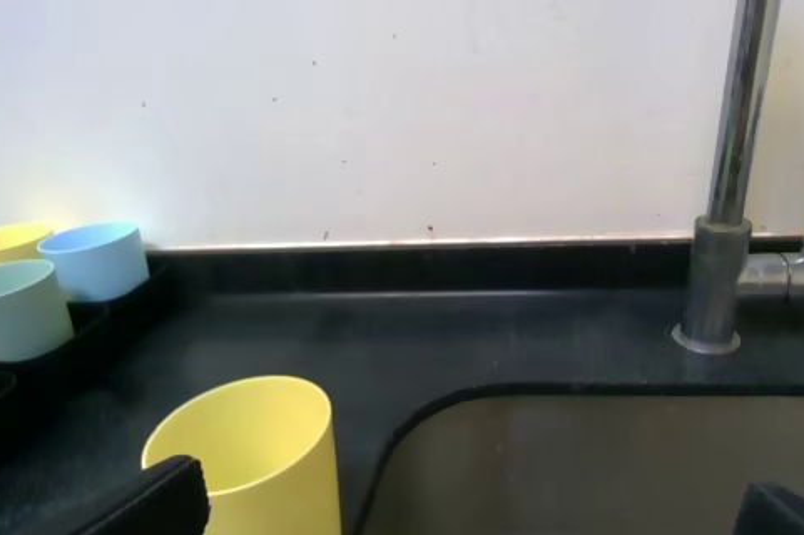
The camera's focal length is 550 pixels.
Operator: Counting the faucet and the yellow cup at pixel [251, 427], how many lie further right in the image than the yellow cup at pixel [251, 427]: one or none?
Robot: one
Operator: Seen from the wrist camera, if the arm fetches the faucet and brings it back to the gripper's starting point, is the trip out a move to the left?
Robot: no
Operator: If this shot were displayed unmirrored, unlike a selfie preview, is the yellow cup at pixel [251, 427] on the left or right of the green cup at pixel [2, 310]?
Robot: right
